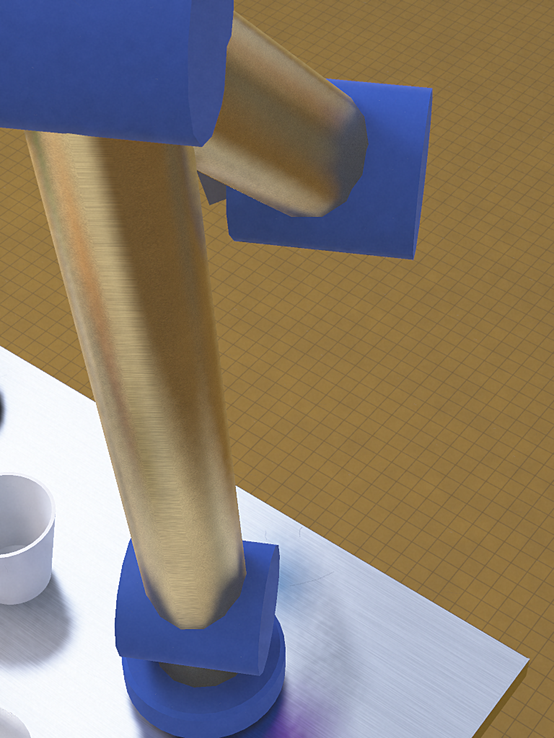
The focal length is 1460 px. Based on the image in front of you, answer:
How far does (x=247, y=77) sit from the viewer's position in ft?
2.186

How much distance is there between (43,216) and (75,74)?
7.538ft

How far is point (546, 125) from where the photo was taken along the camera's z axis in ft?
9.926

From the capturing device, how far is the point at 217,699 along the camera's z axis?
111.3 cm

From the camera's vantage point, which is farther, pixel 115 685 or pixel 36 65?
pixel 115 685

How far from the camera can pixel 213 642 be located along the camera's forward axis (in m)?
1.056

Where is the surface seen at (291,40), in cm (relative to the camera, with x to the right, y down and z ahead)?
(3.1, -72.8, 324.3)

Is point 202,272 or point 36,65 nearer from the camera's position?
point 36,65

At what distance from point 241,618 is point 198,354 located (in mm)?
325

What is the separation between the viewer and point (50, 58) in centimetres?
57.2

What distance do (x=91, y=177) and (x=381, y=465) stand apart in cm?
178.9

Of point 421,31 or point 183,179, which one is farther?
point 421,31

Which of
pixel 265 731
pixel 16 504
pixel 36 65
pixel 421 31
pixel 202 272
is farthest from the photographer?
pixel 421 31

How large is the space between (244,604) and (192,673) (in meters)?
0.092

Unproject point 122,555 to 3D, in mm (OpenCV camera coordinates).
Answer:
(-132, 159, 1250)

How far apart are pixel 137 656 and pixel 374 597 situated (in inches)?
8.95

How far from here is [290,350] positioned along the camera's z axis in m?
2.579

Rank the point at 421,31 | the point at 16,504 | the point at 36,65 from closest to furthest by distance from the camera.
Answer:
the point at 36,65 → the point at 16,504 → the point at 421,31

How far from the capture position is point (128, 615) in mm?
1060

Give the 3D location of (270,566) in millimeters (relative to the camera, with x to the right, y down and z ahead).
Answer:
(-5, 145, 1068)

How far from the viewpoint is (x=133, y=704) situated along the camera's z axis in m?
1.144

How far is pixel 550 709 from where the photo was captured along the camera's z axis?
2.082 meters

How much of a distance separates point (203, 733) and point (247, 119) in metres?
0.590
